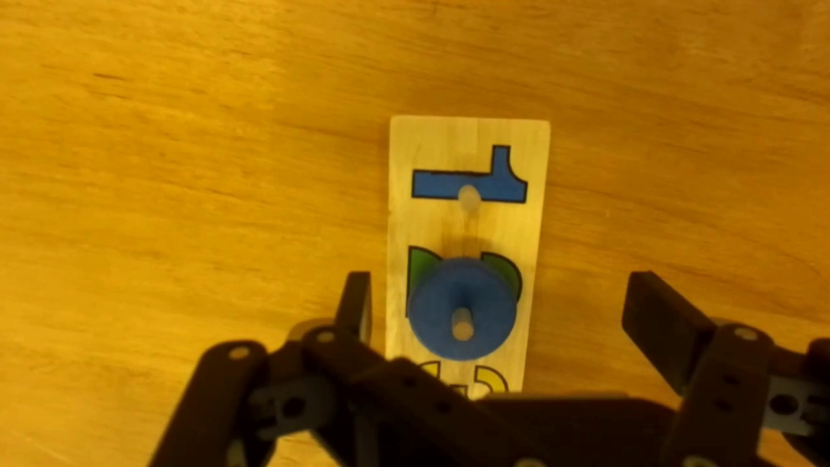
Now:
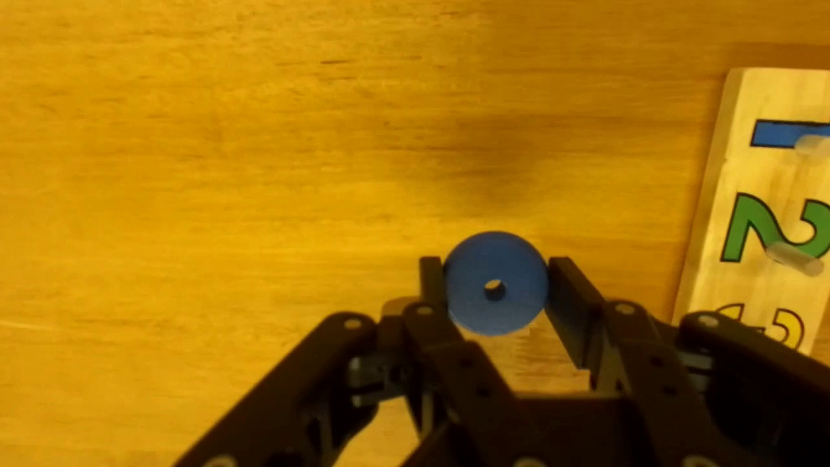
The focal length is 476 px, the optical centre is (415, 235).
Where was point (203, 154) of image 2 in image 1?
out of view
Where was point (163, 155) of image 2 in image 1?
out of view
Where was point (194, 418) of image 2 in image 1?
out of view
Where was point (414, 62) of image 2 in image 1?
[198, 96]
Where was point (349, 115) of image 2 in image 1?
[122, 138]
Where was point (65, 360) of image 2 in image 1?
out of view
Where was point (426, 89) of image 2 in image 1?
[210, 127]
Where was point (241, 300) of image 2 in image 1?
out of view
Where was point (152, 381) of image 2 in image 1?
out of view
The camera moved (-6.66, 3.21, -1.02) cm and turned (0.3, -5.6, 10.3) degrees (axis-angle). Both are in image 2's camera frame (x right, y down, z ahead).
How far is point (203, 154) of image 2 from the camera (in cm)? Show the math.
Match in image 1: out of view, so can't triangulate
Estimated depth ≈ 20.2 cm
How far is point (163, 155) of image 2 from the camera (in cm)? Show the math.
Match in image 1: out of view, so can't triangulate
Estimated depth ≈ 20.3 cm
